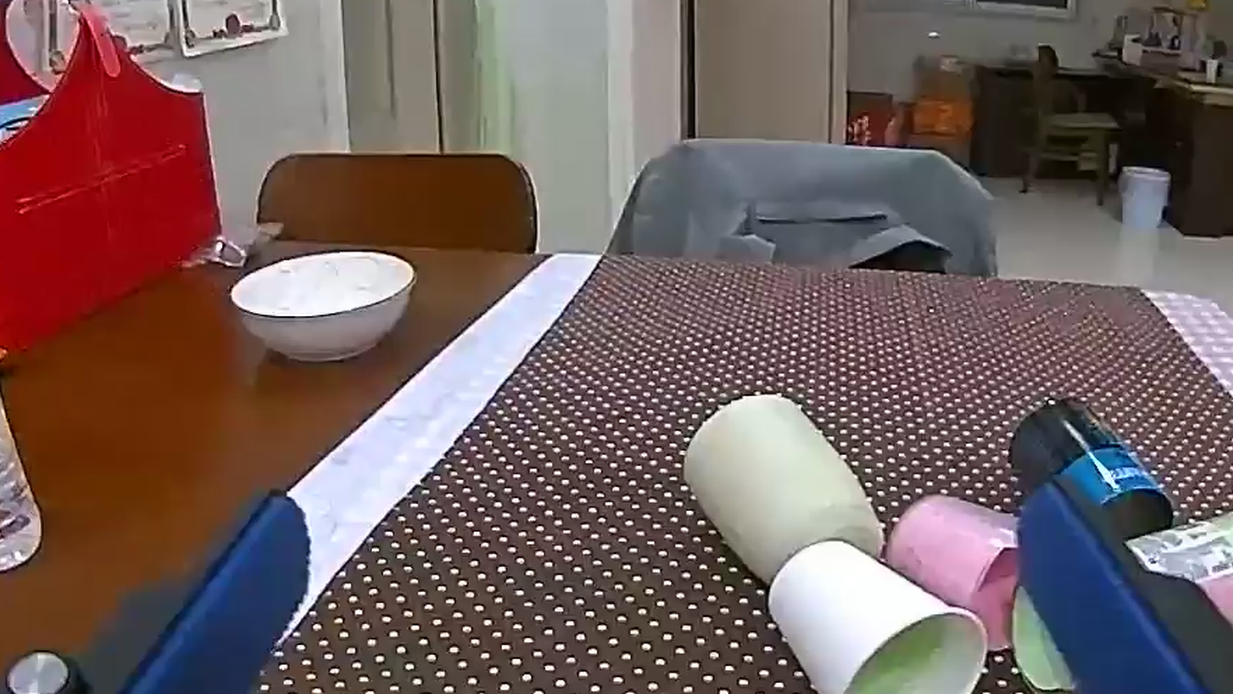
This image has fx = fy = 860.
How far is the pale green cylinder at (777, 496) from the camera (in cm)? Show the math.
Real size ≈ 7.4 cm
Edge pixels: (722, 537), (837, 453)
Size in the image = sqrt((837 - 722)^2 + (537 - 453)^2) = 142 px
Distance from the camera = focal length * real size / size in the image = 860 * 7.4 / 142 = 44.8 cm
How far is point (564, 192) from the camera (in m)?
2.652
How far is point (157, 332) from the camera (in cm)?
73.9
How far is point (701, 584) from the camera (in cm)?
42.7
